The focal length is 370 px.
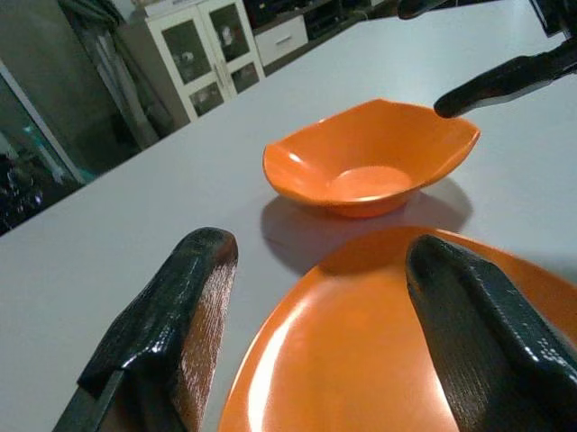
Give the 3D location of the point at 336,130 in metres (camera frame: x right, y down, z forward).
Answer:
(0.049, -0.094, 0.405)

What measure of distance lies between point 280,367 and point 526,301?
18.2cm

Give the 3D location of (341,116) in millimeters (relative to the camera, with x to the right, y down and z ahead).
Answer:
(54, -109, 405)

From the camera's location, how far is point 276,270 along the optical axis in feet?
0.965

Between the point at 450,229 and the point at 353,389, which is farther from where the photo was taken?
the point at 450,229

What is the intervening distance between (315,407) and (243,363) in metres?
0.048

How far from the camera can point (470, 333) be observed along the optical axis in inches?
2.73

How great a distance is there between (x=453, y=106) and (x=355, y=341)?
0.158 metres

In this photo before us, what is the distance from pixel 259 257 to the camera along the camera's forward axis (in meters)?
0.315

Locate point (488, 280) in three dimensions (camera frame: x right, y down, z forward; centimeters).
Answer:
(3.8, 1.3, 7.1)

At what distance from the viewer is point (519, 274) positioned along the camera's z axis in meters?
0.234

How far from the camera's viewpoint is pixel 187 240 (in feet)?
0.286

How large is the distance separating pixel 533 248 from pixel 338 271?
0.130 metres

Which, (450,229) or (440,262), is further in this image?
(450,229)

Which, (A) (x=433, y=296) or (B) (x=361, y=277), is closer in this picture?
(A) (x=433, y=296)

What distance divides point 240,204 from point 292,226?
81mm

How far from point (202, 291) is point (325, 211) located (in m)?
0.281

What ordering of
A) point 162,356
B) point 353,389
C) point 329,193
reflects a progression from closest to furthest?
point 162,356
point 353,389
point 329,193

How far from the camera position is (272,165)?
364mm

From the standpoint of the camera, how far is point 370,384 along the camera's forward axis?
0.674 feet

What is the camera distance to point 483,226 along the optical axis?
0.275 meters

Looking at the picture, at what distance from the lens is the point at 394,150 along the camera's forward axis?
38.4cm

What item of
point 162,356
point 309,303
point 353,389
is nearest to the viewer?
point 162,356
